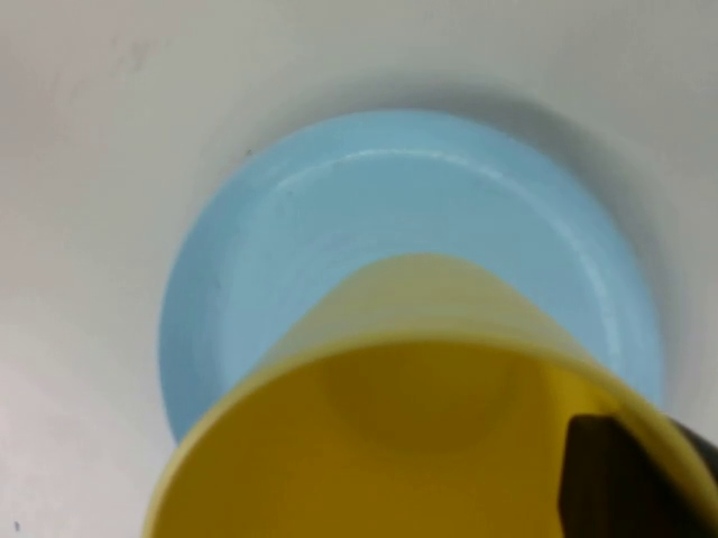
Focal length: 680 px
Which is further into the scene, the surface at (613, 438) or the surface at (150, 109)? surface at (150, 109)
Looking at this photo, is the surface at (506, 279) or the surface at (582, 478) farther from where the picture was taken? surface at (506, 279)
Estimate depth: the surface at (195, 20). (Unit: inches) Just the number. 12.2
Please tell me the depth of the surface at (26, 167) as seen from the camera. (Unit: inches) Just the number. 13.2
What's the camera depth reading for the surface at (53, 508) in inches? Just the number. 13.7
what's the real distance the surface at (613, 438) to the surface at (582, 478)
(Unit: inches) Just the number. 0.3
